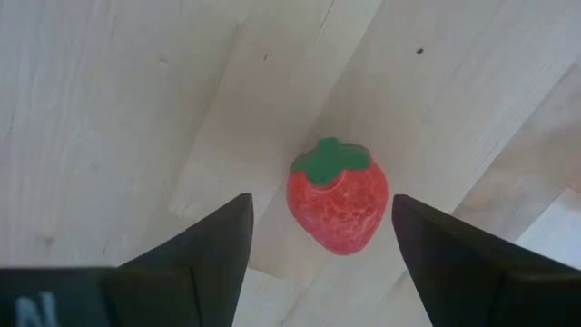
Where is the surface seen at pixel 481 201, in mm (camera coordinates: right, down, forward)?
(107, 21, 162)

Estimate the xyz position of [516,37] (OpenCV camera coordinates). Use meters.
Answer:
(0.101, -0.056, 0.130)

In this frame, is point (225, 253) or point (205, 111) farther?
point (205, 111)

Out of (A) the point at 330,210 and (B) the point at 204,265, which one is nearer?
(B) the point at 204,265

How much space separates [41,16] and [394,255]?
0.204m

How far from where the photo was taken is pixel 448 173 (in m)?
0.154

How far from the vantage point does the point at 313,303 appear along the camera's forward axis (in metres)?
0.183

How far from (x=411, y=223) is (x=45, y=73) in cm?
15.6

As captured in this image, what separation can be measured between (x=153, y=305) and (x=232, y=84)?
10.1cm

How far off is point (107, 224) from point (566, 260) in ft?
0.895

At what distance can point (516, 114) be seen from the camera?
144 mm

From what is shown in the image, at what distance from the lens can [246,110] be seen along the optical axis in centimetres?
13.5

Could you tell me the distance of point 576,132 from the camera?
0.150 m

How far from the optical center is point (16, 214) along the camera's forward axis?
148 millimetres

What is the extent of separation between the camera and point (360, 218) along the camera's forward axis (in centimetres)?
11.2

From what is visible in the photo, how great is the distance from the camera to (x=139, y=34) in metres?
0.120

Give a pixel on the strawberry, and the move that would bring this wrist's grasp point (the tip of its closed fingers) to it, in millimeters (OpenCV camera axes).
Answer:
[338,197], offset (8, -6, 1)

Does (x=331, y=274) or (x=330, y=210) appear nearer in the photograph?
(x=330, y=210)
